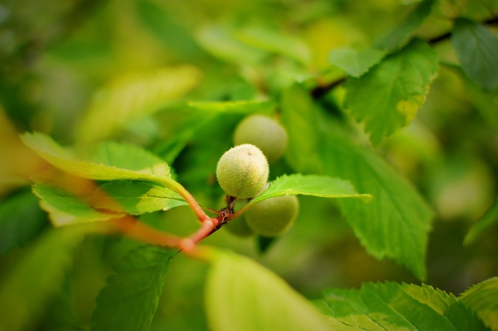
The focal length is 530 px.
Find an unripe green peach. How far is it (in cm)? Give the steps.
Position in the image: (242, 171)
Opposite edges: (230, 195), (255, 146)
Apparent size = √((255 - 230)² + (195 - 146)²) = 55 px
Physical size ≈ 1.3 cm
Depth = focal length · physical size / apparent size = 530 · 1.3 / 55 = 12.5 cm
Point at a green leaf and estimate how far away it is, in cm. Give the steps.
Position in the image: (367, 175)
Opposite edges: (283, 95), (424, 276)
Apparent size = √((424 - 283)² + (276 - 95)²) = 229 px
Physical size ≈ 7.1 cm
Depth = focal length · physical size / apparent size = 530 · 7.1 / 229 = 16.4 cm
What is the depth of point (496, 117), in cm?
16.4
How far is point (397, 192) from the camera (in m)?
0.168
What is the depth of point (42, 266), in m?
0.160
